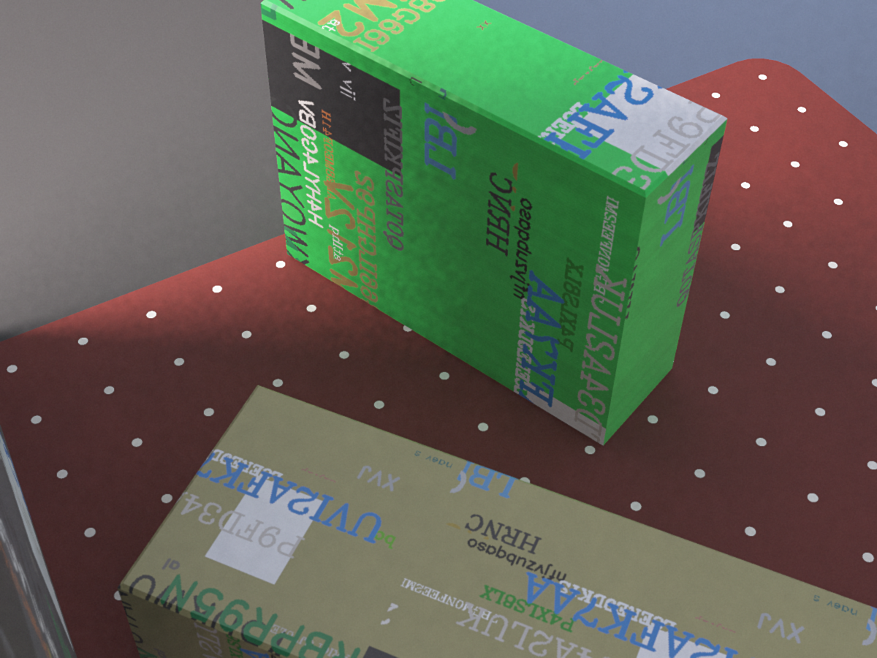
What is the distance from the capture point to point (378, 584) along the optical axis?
221 mm

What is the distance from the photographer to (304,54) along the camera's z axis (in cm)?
27.0

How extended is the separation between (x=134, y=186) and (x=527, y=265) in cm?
12.7

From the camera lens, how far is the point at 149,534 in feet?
0.884

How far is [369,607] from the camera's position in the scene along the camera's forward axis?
218 millimetres

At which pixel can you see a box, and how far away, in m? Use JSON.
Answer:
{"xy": [493, 192], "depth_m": 0.257}

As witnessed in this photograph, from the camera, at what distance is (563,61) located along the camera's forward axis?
0.255m

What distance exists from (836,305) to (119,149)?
0.624 ft

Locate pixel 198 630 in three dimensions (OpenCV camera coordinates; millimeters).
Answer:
(-40, 51, 219)

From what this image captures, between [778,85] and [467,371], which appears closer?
[467,371]

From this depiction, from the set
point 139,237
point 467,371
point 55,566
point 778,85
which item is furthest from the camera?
point 778,85

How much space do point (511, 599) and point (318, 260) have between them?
0.122 m

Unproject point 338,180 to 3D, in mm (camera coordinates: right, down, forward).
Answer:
(-22, -33, 289)

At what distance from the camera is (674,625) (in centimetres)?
21.6

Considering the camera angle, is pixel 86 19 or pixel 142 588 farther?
pixel 86 19

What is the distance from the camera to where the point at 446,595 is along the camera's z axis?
0.220m

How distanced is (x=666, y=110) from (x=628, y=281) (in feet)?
0.108

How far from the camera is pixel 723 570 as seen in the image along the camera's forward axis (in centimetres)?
22.4
